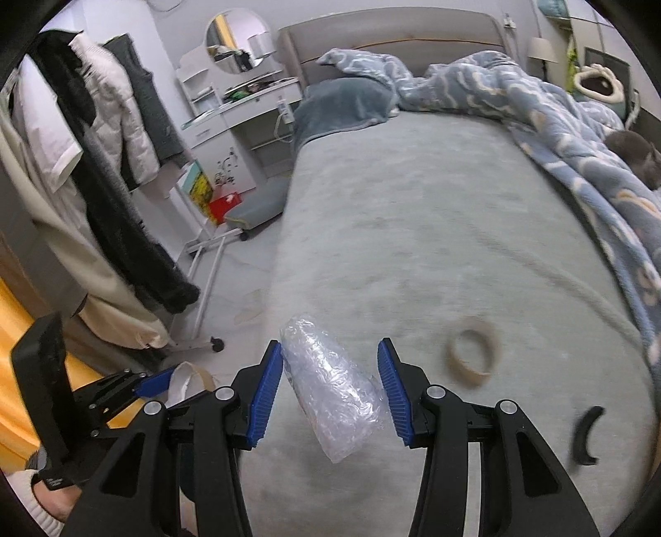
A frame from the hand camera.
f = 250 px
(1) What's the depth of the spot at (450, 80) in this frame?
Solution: 0.553 m
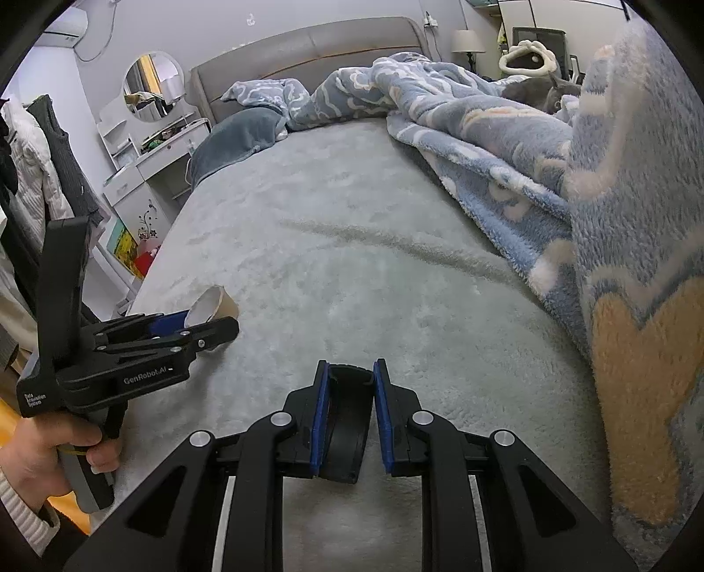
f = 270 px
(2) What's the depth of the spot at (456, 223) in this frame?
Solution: 0.227 m
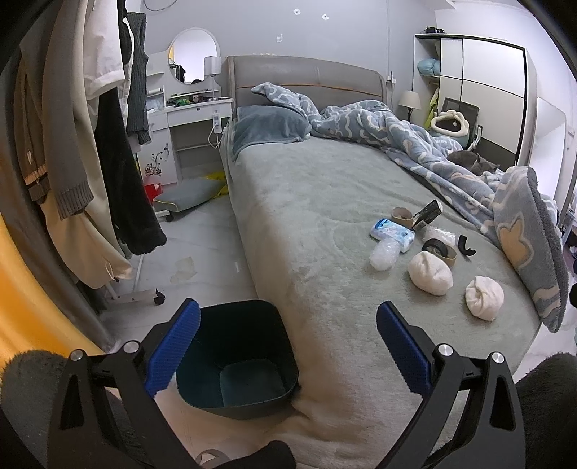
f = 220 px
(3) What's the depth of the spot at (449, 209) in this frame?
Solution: 0.484 m
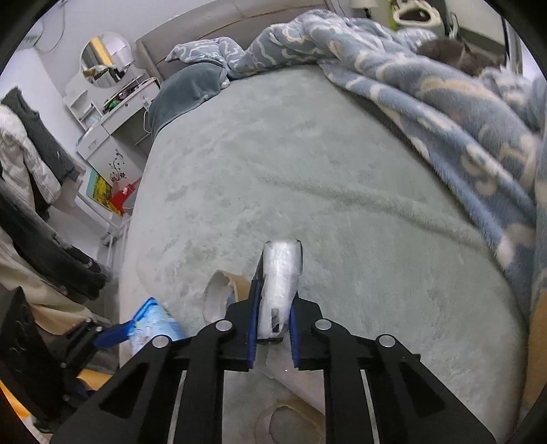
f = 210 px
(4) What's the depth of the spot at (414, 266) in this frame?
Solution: 0.140 m
